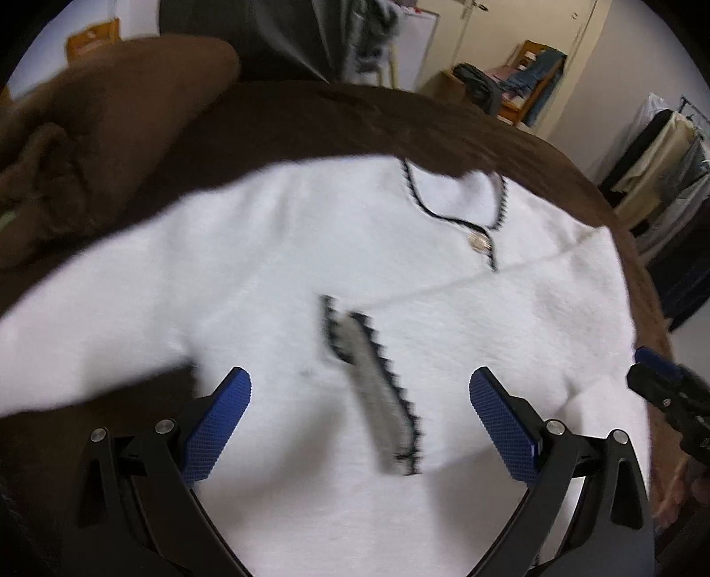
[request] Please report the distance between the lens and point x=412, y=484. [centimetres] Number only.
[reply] 14.0
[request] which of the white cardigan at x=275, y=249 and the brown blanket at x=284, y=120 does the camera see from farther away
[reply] brown blanket
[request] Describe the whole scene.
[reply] A white garment with dark edging is spread on a soft brown surface, with one side folded over. Black gripper jaws with blue pads reach in from the bottom, and part of another device shows at the right. Behind are a wooden chair with clothes on it, a pale door and more clothes hanging at the right.
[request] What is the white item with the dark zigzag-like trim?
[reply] It is a white long-sleeved garment that looks like a cardigan.
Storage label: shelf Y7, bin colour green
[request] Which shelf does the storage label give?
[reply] Shelf Y7
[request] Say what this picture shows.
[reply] A white garment with dark trim lies partly folded on a brown fuzzy surface, with gripper jaws in the foreground.
